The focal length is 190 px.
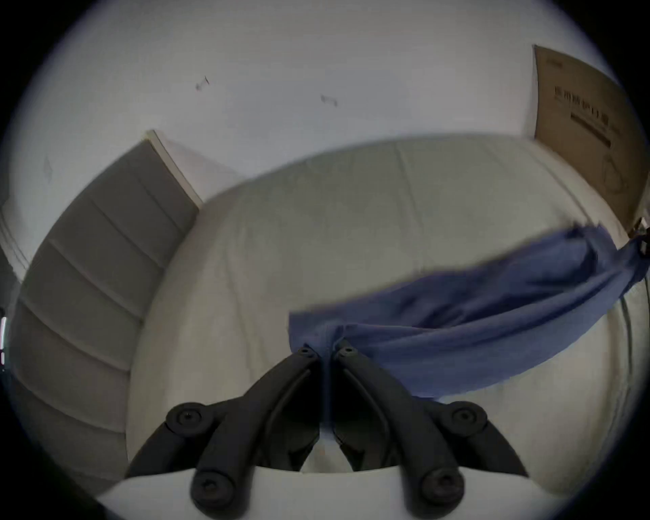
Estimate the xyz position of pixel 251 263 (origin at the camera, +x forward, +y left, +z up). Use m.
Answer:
(0.313, 0.125, -0.005)

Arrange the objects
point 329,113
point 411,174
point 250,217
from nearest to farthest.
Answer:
point 411,174 < point 250,217 < point 329,113

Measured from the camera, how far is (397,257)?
9.31 inches

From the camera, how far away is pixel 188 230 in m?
0.53

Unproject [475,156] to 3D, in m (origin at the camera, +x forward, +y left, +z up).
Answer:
(0.338, -0.374, 0.258)

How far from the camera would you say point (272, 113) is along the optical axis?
45.6 cm

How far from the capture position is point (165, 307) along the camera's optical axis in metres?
0.32

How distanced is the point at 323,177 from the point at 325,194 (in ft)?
0.26

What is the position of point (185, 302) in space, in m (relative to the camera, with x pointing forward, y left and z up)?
(0.309, 0.275, -0.083)

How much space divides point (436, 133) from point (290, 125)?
464mm

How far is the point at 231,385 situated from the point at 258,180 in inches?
21.76

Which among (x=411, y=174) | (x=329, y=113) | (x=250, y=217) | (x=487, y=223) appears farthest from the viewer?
(x=329, y=113)

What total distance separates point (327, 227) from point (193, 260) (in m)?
0.33

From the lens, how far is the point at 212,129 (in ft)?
1.52

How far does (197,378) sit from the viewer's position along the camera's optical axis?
0.20m

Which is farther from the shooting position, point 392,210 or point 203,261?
point 203,261

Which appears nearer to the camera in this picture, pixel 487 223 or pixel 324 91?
pixel 487 223

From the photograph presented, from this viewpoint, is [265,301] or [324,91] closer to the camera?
[265,301]

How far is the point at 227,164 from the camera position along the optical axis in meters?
0.57

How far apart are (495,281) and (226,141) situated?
2.466 ft

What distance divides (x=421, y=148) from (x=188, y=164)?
0.77 m

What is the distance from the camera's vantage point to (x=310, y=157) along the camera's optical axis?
1.775 feet

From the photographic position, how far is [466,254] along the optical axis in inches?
8.15
